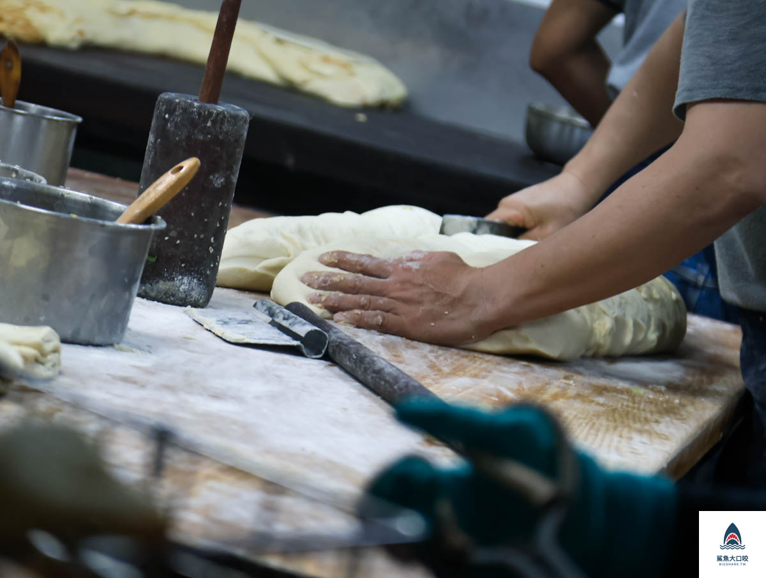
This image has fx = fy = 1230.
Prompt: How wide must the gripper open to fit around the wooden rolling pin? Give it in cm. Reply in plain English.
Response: Something like 2.9 cm.

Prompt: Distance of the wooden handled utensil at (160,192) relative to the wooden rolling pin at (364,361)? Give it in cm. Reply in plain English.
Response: The distance is about 24.3 cm.

